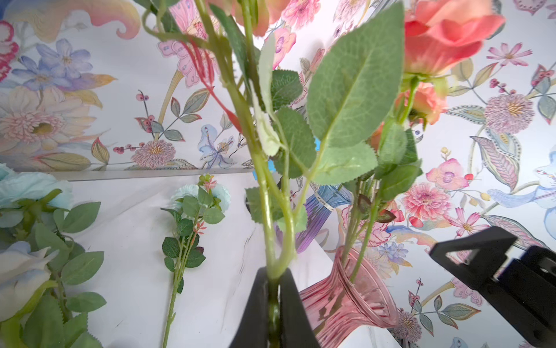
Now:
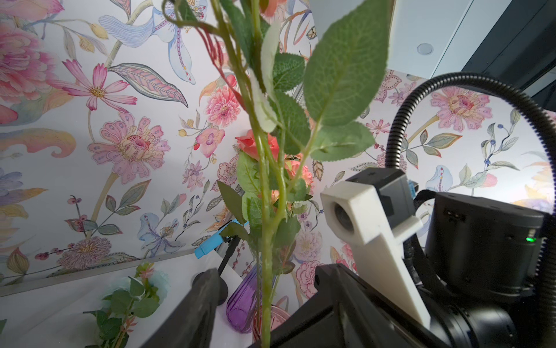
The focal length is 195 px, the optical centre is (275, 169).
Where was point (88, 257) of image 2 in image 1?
[156, 159]
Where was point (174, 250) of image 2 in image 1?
[226, 166]
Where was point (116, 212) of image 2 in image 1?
[180, 118]
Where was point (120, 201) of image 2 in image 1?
[184, 106]
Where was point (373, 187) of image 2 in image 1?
moved
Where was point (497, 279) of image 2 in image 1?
moved
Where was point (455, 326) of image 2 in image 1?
out of view
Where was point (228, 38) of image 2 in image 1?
moved
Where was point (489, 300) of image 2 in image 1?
out of view
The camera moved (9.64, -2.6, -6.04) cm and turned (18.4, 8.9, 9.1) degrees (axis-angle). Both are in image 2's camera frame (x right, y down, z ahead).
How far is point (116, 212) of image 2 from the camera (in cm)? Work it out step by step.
Match in image 1: (180, 118)
Lens distortion: small
Without the rotation = (180, 118) rotated by (-18.4, -8.9, -9.1) degrees = (139, 199)
Disparity in x = 139 - 116 = 23 px
Pixels from centre = 139 - 275 = -136 px
Depth = (focal length · move right - pixels from centre · move ahead) / disparity = (195 · 9.64 - (-136) · (-6.04)) / 23 = (1879.8 - 821.44) / 23 = 1058.36 / 23 = 46.0 cm
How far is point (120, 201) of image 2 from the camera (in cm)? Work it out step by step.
Match in image 1: (184, 106)
Lens distortion: small
Without the rotation = (184, 106) rotated by (-18.4, -8.9, -9.1) degrees = (144, 186)
Disparity in x = 144 - 120 = 24 px
Pixels from centre = 144 - 275 = -131 px
Depth = (focal length · move right - pixels from centre · move ahead) / disparity = (195 · 9.64 - (-131) · (-6.04)) / 24 = (1879.8 - 791.24) / 24 = 1088.56 / 24 = 45.4 cm
